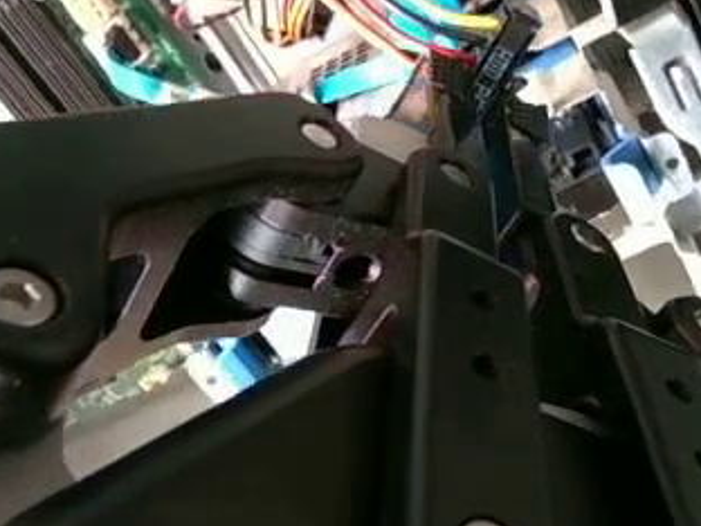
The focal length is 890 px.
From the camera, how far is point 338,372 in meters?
0.084

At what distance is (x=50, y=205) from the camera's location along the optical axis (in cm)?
8.2

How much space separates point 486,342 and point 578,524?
0.019 meters

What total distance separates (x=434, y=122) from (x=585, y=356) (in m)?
0.052

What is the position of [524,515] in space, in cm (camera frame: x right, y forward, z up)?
(1.4, 7.1, -2.0)

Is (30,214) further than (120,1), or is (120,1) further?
(120,1)

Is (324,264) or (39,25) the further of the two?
(39,25)

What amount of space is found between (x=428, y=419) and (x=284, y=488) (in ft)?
0.042

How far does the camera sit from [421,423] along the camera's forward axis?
0.245ft

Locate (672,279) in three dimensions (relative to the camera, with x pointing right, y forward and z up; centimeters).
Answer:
(8.0, 21.7, -0.4)

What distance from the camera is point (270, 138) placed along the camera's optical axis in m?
0.106

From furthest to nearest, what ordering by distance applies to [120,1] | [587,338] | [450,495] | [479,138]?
[120,1]
[479,138]
[587,338]
[450,495]

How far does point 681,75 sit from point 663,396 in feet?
0.330

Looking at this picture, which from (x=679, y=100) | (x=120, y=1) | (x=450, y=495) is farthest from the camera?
(x=120, y=1)

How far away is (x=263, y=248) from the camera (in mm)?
109

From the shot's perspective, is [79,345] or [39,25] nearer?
[79,345]

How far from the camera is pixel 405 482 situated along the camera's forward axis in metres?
0.070

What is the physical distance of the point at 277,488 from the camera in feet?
0.234

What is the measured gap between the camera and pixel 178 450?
0.232 ft

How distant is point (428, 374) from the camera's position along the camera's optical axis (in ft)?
0.261

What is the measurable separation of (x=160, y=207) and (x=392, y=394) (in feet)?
0.098

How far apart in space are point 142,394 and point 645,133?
30.4cm

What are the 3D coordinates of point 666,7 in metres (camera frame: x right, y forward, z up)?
(0.061, 0.165, 0.049)
